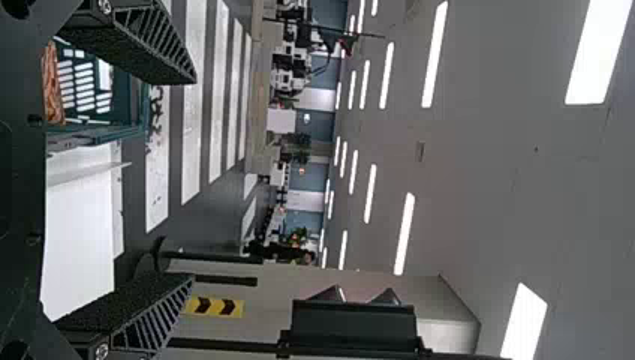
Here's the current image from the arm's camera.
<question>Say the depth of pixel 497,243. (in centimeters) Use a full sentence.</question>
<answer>In camera coordinates, pixel 497,243 has a depth of 247.7 cm.</answer>
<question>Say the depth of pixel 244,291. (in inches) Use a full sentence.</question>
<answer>In this image, the depth of pixel 244,291 is roughly 109.1 in.</answer>
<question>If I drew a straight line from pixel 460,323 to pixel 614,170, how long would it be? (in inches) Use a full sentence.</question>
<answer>A straight line from pixel 460,323 to pixel 614,170 would be 63.1 in long.</answer>
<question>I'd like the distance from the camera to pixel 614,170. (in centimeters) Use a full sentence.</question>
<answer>The range from the camera to pixel 614,170 is 160.3 cm.</answer>
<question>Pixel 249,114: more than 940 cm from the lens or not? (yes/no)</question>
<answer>No.</answer>
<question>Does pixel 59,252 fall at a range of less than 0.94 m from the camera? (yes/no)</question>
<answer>Yes.</answer>
